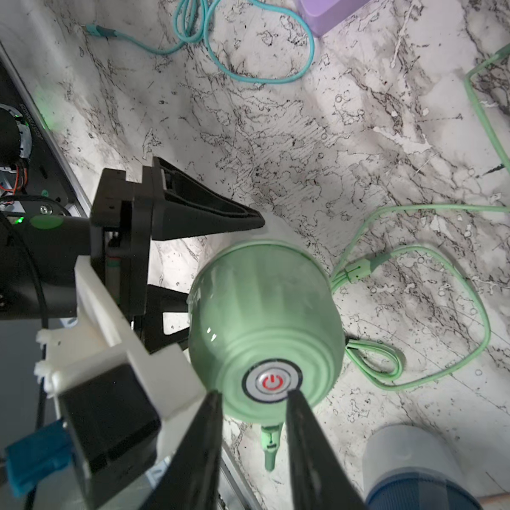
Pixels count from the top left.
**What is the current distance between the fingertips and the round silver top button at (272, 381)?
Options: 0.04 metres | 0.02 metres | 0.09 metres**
0.04 metres

